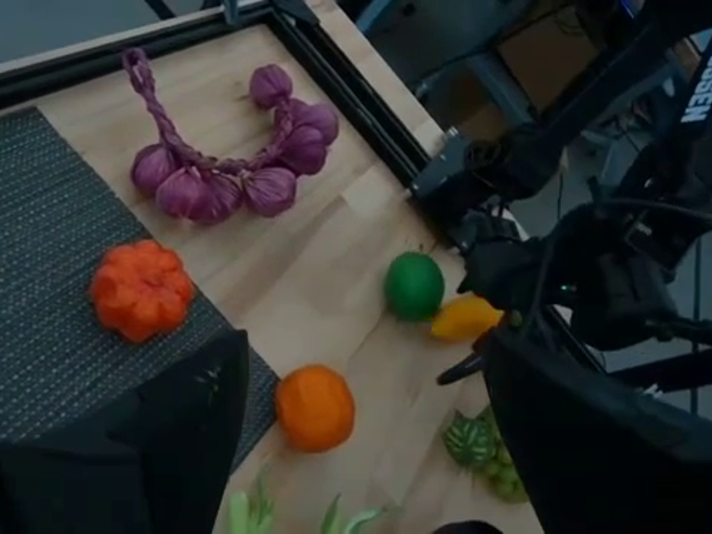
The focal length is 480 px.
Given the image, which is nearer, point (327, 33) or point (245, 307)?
point (245, 307)

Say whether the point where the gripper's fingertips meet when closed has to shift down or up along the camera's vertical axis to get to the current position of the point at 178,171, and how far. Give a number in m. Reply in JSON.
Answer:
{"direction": "up", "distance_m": 0.105}

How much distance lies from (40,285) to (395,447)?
0.37 m

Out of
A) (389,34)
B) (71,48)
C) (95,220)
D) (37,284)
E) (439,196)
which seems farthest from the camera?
(389,34)

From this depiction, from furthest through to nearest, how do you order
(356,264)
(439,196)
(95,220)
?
(439,196) > (356,264) > (95,220)

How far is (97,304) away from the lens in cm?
35.0

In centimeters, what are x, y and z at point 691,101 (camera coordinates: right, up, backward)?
(29.6, 14.6, -43.8)

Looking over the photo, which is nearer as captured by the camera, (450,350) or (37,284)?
(37,284)

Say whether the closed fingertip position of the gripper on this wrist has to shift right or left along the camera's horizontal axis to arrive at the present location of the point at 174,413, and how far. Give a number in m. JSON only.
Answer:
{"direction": "left", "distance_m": 0.029}

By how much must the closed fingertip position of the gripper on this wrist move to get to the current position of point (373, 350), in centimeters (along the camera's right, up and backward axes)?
(1.5, -7.5, -43.5)

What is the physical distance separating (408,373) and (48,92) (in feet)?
1.54

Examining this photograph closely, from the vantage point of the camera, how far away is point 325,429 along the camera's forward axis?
398mm

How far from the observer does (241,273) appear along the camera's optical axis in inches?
18.79

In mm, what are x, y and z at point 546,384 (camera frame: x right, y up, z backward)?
(32, -20, -83)

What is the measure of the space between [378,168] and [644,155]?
1.090 ft

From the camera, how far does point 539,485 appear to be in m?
0.09

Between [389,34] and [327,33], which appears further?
[389,34]

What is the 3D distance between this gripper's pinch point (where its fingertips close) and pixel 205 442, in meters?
0.04

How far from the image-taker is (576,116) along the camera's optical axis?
0.57 meters

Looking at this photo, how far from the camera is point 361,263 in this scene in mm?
588

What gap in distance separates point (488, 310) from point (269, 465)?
310 mm

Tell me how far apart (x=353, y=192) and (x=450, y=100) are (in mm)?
2201

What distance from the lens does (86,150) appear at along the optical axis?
42.8 cm

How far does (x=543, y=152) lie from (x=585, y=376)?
56.8cm

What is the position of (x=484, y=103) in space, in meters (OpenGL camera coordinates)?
(0.650, 0.834, -2.485)

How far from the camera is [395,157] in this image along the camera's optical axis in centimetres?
69.7

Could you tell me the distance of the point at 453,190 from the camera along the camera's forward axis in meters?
0.68
